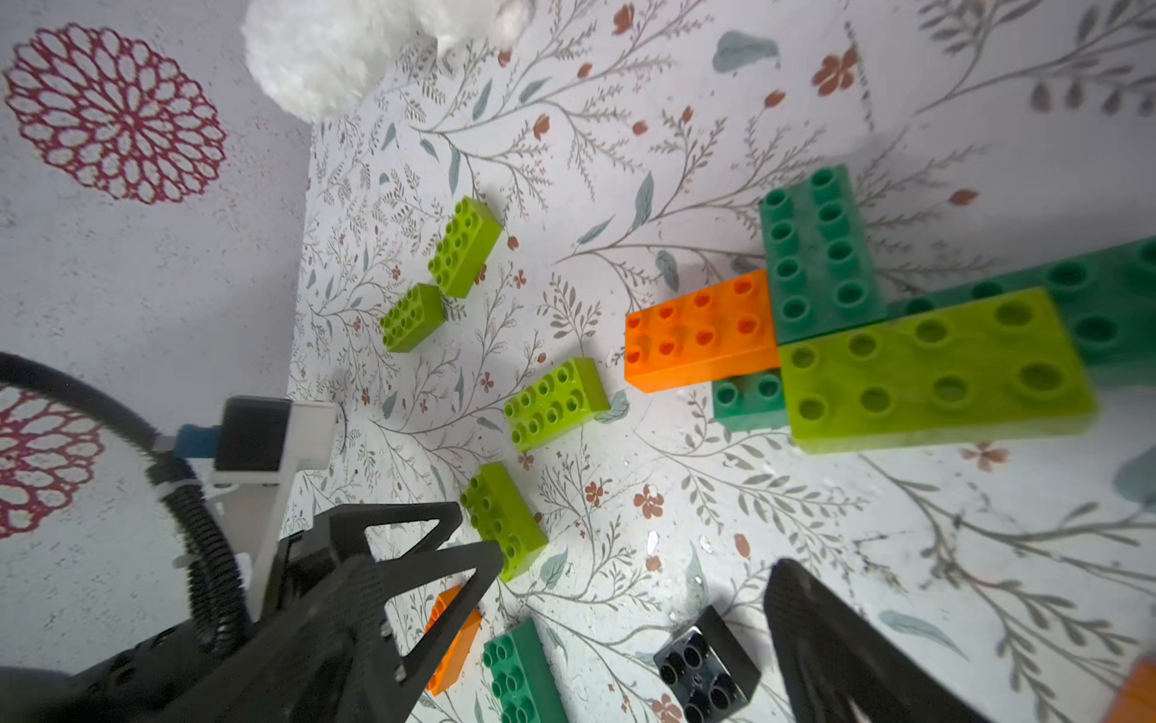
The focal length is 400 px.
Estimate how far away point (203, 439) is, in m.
0.18
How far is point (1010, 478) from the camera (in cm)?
13.4
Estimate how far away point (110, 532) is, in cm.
52.2
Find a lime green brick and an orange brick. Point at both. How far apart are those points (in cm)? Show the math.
Lime green brick: at (560, 402), depth ≈ 23.3 cm
Orange brick: at (704, 337), depth ≈ 16.1 cm
Difference in the image plane ≈ 6.8 cm
Depth difference = 23.3 - 16.1 = 7.2 cm
Total distance = sqrt(difference in the image plane^2 + depth difference^2) = sqrt(6.8^2 + 7.2^2) = 9.9 cm
